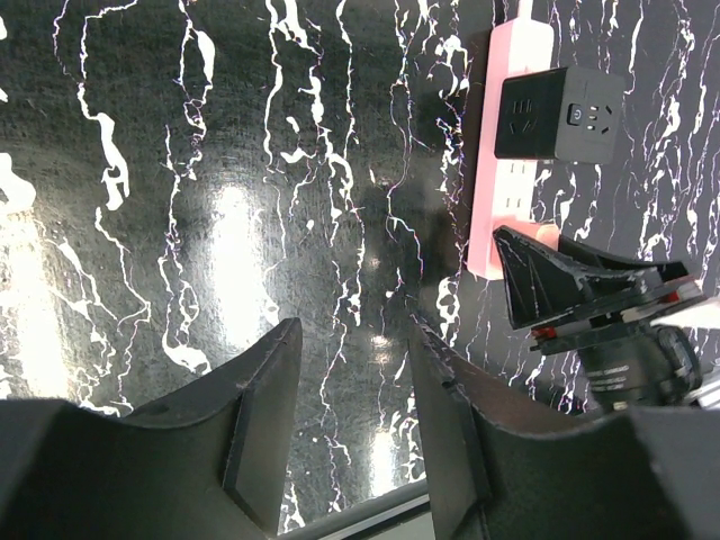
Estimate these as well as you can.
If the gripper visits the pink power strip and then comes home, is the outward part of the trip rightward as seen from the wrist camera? yes
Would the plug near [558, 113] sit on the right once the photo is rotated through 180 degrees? no
